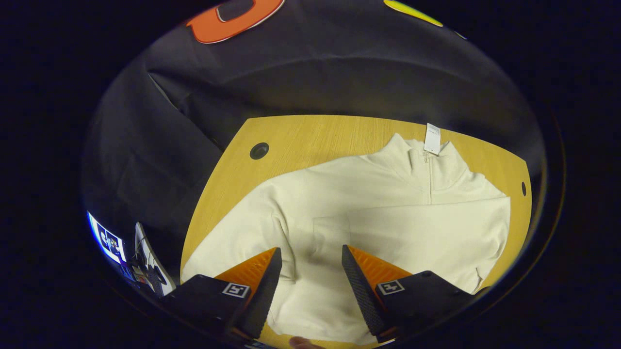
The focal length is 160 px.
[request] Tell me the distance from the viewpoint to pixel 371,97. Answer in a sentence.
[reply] The estimated depth of pixel 371,97 from the camera is 292 mm.
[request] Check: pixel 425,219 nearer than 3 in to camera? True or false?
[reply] False.
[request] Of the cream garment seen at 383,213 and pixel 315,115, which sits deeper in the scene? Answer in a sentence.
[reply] Of the cream garment seen at 383,213 and pixel 315,115, the one with the larger depth is pixel 315,115.
